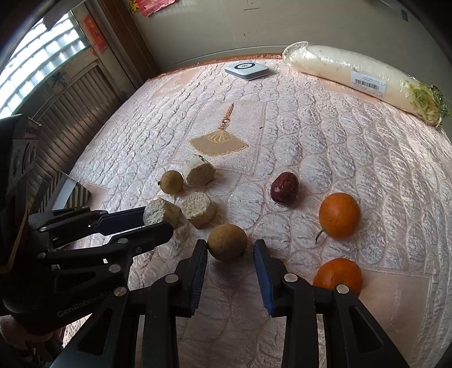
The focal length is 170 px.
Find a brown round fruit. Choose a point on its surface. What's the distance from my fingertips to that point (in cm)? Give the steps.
Where the fingertips would meet: at (228, 249), depth ≈ 12.9 cm
Brown round fruit: at (227, 241), depth ≈ 11.1 cm
Forward = object depth - fingertip depth = 11.1 - 12.9 = -1.8 cm
Right of the fingertips ≈ -0.1 cm
Down from the fingertips ≈ -1.0 cm
Distance = √(forward² + right² + down²) = √((-1.8)² + (-0.1)² + (-1.0)²) = 2.1 cm
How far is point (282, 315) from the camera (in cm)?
6.3
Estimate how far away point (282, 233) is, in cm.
12.8
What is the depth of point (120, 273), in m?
0.073
